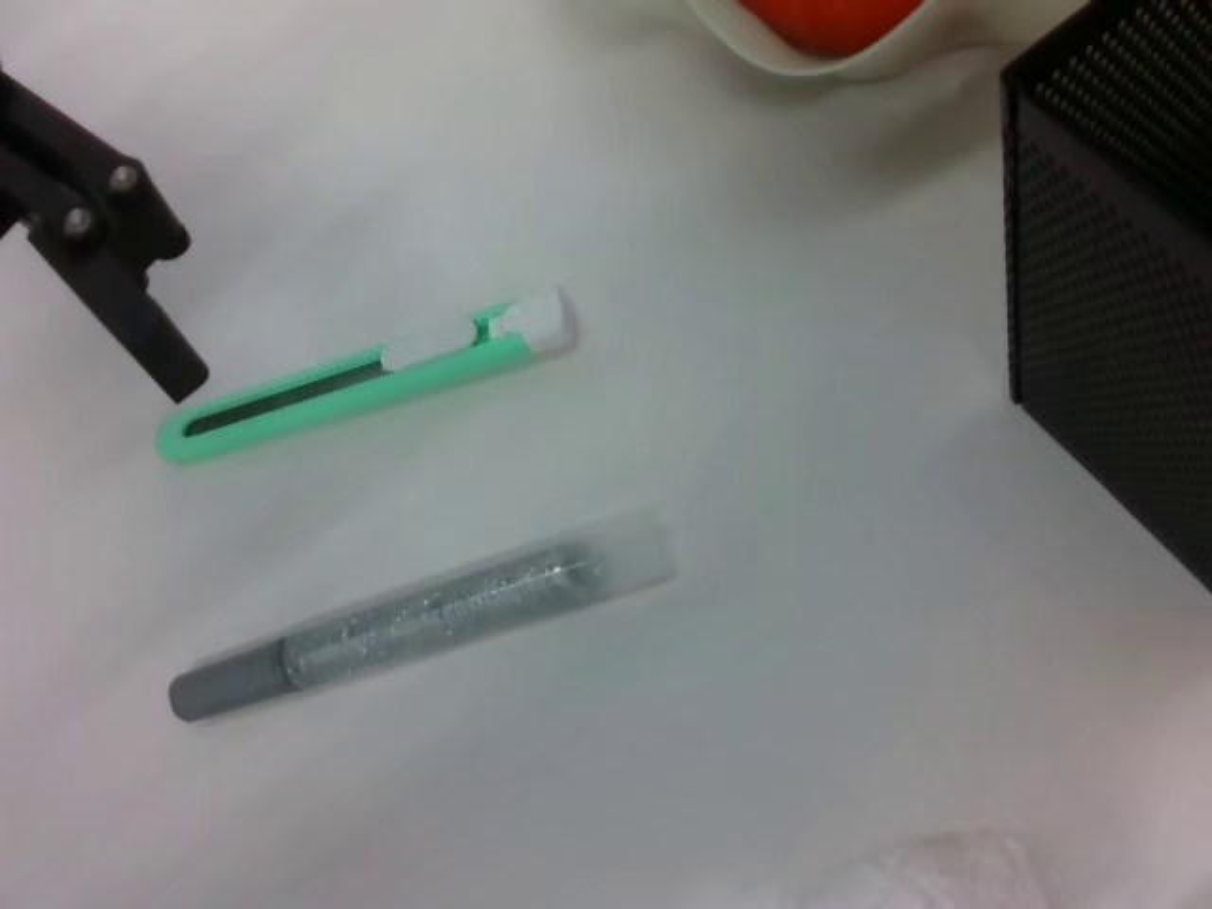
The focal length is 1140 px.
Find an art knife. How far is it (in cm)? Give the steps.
Location: (360, 387)
Edge pixels: (357, 355), (374, 407)
Apparent size = √((374 - 357)² + (407 - 355)²) = 55 px
Real size ≈ 1.6 cm
Depth = focal length · real size / apparent size = 1140 · 1.6 / 55 = 33.2 cm
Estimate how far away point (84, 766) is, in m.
0.303
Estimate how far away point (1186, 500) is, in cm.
21.8
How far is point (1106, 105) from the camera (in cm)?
18.9
